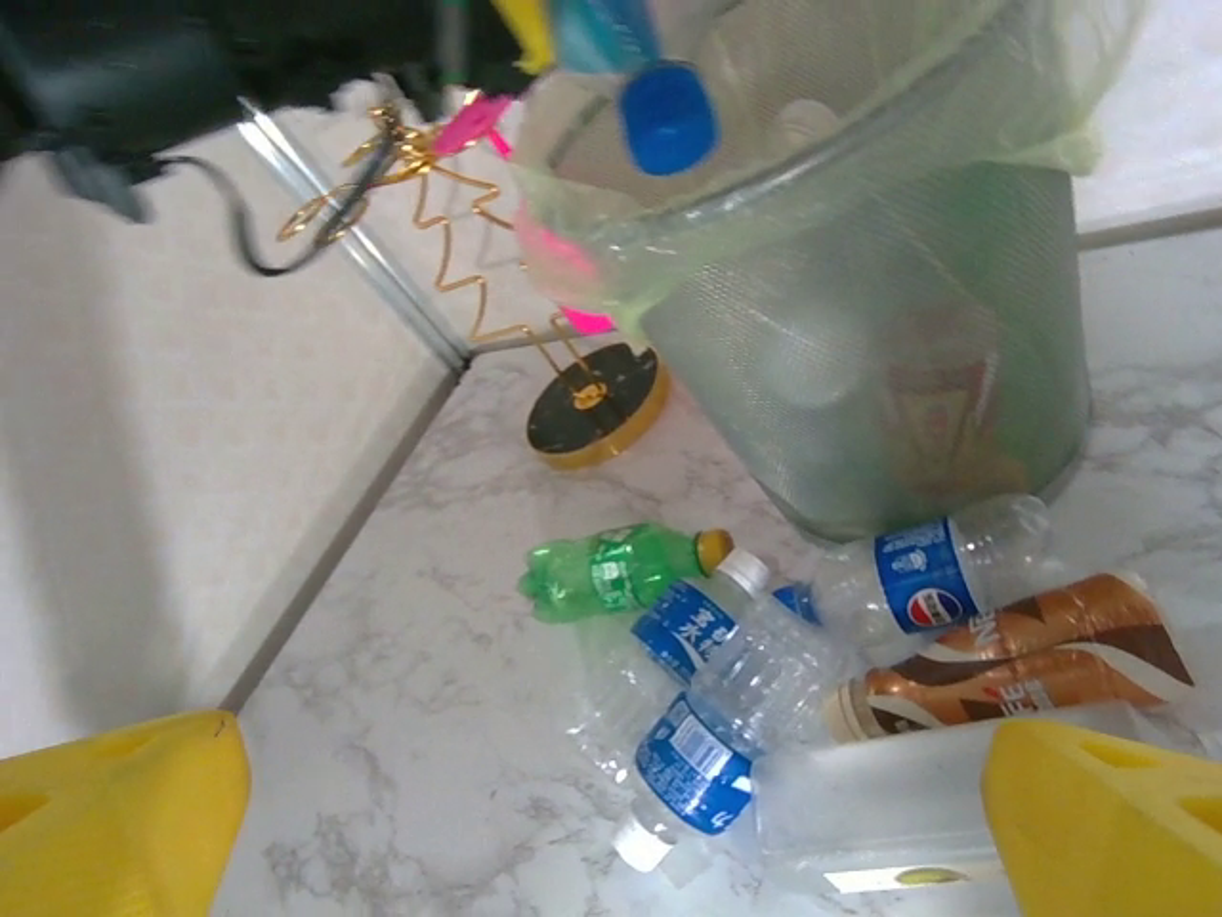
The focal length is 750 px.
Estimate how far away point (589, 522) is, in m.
0.650
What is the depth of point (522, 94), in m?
0.281
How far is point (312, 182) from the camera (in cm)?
86.1
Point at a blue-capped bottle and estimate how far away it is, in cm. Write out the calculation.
Position in the image: (892, 587)
Endpoints: (819, 618), (1047, 546)
Size in pixels = sqrt((1047 - 819)^2 + (618 - 546)^2) = 239 px
Real size: about 12.2 cm
Depth = focal length * real size / size in pixels = 750 * 12.2 / 239 = 38.3 cm
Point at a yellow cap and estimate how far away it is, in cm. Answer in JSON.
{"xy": [715, 543], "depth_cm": 50.2}
